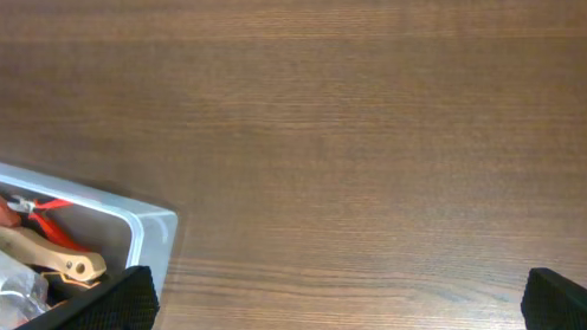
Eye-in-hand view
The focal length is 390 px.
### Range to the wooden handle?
~15.3 inches

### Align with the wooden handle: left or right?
left

